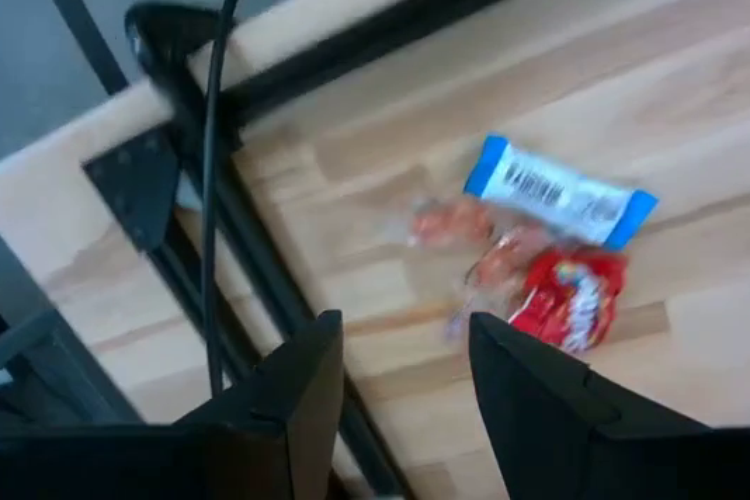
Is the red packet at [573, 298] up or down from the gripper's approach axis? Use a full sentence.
In the gripper frame, the vertical direction toward the red packet at [573, 298] is down.
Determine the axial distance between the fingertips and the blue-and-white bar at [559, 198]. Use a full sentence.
In the pointing direction, the distance still to close between the jaws and the blue-and-white bar at [559, 198] is 129mm.
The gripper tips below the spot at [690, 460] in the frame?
No.
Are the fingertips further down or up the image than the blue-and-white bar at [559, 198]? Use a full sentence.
The fingertips are further down in the image.
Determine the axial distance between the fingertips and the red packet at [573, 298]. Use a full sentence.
In the pointing direction, the distance still to close between the jaws and the red packet at [573, 298] is 120mm.
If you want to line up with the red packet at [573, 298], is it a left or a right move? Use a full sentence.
The side of the gripper that the red packet at [573, 298] is on is the right.
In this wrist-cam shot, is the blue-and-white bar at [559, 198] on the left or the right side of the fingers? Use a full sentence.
The lateral correction needed for the blue-and-white bar at [559, 198] is to the right.
